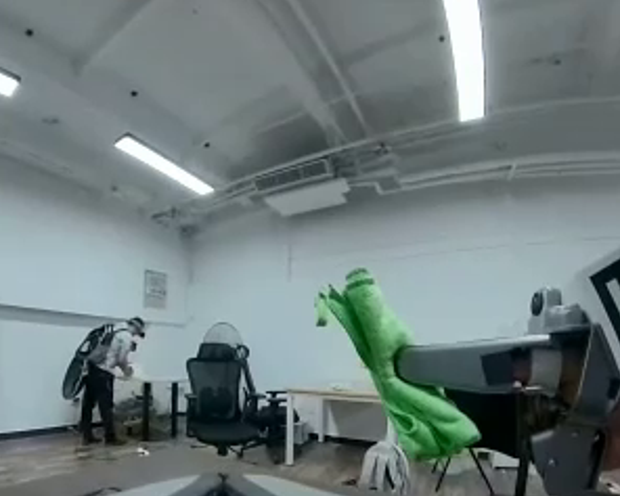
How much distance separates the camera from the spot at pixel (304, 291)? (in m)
3.88
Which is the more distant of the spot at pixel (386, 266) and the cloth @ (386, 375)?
spot at pixel (386, 266)
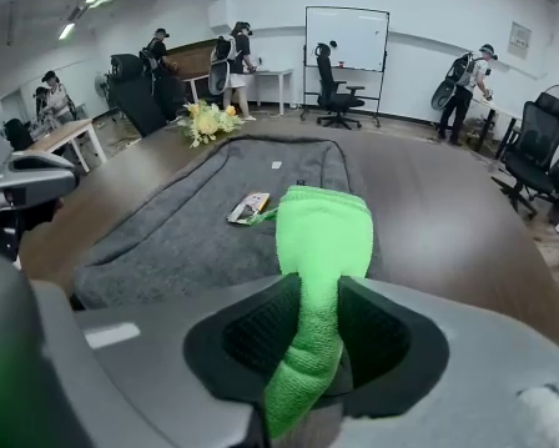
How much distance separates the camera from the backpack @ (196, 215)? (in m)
0.27
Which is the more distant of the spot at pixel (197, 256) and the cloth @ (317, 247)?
spot at pixel (197, 256)
